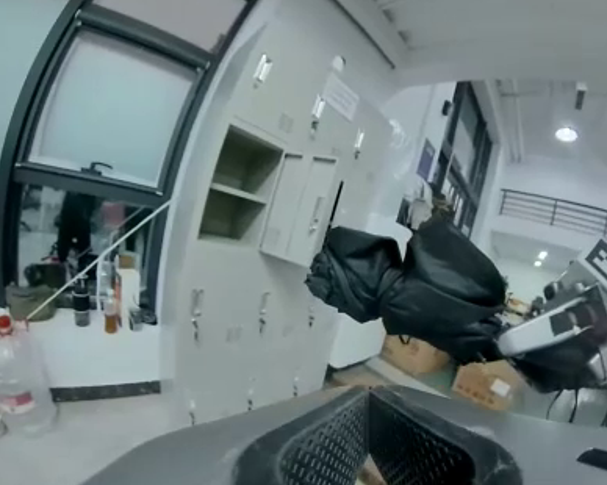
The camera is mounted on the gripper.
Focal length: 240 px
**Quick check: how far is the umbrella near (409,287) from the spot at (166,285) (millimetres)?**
1168 millimetres

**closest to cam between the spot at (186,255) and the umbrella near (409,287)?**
Going with the umbrella near (409,287).

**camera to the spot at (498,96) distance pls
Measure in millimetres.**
3508 millimetres from the camera.

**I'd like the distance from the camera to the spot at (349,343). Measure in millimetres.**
It's about 1424 millimetres away.

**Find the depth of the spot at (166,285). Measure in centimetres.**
Its depth is about 108.8 centimetres.

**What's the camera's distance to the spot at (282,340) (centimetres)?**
That's 115.1 centimetres.

